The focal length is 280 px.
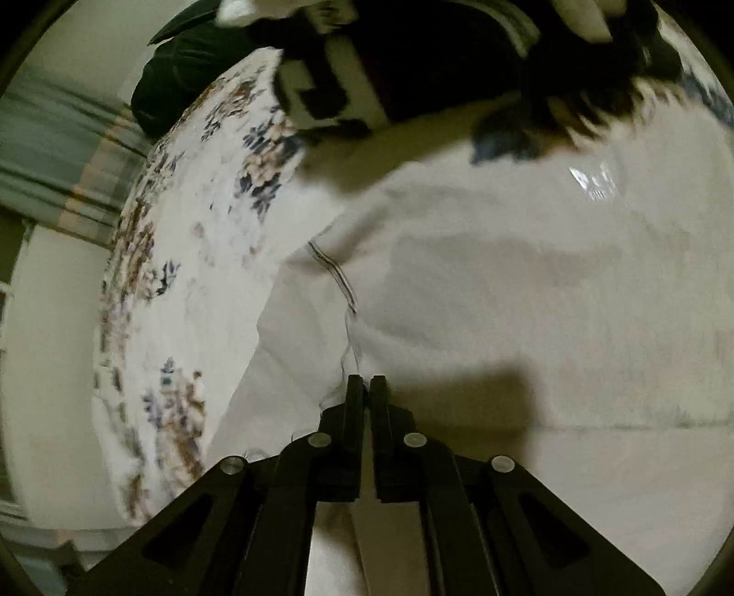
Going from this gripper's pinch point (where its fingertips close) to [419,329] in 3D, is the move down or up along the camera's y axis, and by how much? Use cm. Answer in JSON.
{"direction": "up", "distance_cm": 2.8}

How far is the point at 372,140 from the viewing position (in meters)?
0.156

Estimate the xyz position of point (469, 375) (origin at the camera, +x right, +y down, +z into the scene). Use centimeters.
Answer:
(4.1, 2.6, 10.4)

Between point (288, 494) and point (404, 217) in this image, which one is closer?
point (288, 494)

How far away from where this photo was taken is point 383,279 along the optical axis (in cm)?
13.0

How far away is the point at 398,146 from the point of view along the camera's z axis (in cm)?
14.4

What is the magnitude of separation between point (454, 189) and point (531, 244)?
4.5cm

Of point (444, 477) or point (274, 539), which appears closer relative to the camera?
point (274, 539)

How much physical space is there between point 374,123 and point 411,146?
35mm

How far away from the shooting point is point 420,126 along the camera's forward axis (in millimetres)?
141

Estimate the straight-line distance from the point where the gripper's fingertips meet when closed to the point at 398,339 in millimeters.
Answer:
28

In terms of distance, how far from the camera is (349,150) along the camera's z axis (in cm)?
16.3

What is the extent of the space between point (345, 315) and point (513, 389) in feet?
0.272

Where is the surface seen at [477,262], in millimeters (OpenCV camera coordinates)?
(47, -19, 111)

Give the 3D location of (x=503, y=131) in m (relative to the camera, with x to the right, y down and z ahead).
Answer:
(0.073, -0.095, 0.115)

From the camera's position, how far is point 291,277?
155 millimetres

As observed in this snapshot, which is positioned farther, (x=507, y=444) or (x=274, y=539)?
(x=507, y=444)

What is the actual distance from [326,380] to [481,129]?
15.6 cm

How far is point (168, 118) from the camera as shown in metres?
0.624

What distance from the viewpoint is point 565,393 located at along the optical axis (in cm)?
8.5

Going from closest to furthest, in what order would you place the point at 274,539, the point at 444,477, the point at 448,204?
the point at 274,539 → the point at 444,477 → the point at 448,204

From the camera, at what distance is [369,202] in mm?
136

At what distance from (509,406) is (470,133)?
0.137 meters

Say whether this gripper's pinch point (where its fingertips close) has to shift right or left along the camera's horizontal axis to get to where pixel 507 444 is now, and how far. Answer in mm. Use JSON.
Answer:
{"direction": "right", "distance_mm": 54}

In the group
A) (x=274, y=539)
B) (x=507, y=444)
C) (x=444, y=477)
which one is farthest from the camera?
(x=507, y=444)

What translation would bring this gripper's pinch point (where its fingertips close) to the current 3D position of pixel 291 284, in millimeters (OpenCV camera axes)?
(-44, -50, 24)

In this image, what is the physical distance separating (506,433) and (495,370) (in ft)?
0.086
